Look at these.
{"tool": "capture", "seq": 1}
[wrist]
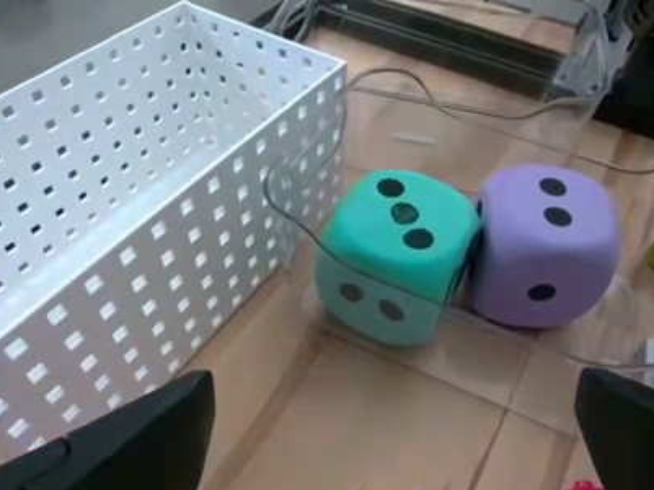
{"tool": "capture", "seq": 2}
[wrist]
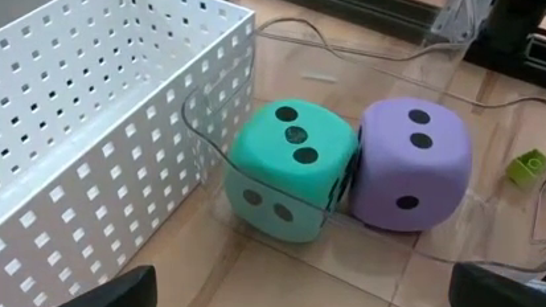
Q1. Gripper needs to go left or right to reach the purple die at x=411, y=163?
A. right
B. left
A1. A

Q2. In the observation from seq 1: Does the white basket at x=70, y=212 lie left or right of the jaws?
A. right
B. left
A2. B

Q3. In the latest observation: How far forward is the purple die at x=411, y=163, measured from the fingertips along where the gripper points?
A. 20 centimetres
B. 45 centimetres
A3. A

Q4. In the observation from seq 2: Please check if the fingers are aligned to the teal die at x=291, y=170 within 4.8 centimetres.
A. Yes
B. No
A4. A

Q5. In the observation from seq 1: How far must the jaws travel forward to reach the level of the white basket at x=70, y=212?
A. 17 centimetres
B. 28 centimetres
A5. B

